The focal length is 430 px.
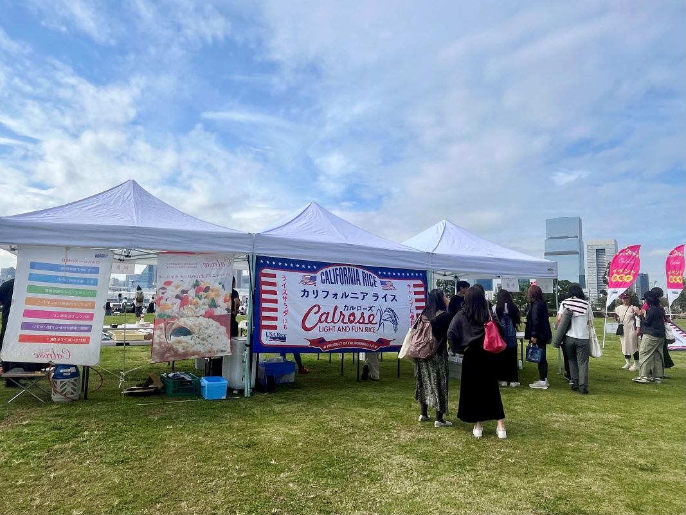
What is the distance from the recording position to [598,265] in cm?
5516

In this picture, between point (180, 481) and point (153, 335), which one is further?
point (153, 335)

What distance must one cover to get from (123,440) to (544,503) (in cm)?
344

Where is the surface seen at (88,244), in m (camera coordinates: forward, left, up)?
(4.96, 2.95, 0.15)

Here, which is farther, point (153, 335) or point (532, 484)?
point (153, 335)

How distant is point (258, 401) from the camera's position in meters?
5.36

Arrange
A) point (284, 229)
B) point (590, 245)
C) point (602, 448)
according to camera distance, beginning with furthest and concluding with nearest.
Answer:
point (590, 245), point (284, 229), point (602, 448)

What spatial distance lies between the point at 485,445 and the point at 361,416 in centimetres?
140

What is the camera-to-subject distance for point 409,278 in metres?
6.92

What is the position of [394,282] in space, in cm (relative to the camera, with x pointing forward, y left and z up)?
(677, -81, -40)

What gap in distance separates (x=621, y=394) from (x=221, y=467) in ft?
19.1

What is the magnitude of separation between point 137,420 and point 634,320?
937 cm

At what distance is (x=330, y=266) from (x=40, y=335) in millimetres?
3644

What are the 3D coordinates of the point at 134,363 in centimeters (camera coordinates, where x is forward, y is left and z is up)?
(834, 408, -206)

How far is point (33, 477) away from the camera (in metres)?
3.05

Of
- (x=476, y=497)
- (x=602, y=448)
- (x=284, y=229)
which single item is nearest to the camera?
(x=476, y=497)

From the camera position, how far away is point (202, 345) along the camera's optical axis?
5465 mm

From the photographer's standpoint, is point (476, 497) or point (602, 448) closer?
point (476, 497)

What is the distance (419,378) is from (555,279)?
5.22 m

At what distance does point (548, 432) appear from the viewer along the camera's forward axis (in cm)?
435

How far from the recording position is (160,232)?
203 inches

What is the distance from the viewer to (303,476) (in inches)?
125

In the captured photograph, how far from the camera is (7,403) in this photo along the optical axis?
16.4ft
